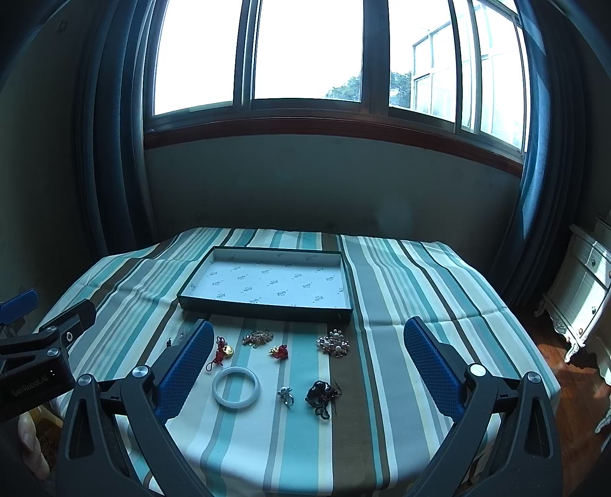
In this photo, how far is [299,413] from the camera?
25.2cm

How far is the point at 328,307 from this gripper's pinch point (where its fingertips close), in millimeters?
319

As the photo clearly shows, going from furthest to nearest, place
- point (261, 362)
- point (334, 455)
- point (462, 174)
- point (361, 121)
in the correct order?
point (462, 174), point (361, 121), point (261, 362), point (334, 455)

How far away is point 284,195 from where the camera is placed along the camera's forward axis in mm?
944

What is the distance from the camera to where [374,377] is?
11.91 inches

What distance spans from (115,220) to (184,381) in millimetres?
1034

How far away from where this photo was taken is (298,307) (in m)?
0.385

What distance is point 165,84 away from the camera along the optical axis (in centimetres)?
74.8

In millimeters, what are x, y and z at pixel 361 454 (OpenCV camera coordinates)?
(62, 236, 198)

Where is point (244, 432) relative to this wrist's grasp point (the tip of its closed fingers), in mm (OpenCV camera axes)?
(-82, 181, 91)

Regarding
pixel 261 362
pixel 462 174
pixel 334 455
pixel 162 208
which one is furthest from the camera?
pixel 162 208

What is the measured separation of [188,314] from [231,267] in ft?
0.583

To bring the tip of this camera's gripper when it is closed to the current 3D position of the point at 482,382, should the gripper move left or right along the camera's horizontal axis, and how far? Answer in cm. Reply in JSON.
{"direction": "right", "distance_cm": 5.8}

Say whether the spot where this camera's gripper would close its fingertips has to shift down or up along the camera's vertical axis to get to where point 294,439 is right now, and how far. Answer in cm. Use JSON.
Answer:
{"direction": "down", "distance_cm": 18.5}

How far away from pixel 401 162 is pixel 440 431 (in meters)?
0.929

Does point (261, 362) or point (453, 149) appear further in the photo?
point (453, 149)

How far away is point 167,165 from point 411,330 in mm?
1123

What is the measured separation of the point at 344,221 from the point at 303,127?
0.433m

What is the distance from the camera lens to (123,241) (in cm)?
78.2

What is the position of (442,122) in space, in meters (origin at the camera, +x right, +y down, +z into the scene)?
(0.661, -0.666, 0.877)

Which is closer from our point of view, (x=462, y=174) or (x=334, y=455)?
(x=334, y=455)

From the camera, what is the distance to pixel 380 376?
303 mm

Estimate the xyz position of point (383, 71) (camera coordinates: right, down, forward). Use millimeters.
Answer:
(332, -832, 767)

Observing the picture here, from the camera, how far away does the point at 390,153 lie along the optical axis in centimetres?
84.9

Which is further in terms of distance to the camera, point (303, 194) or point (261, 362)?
point (303, 194)

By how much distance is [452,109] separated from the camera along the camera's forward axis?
823 millimetres

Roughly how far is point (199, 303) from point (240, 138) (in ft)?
2.335
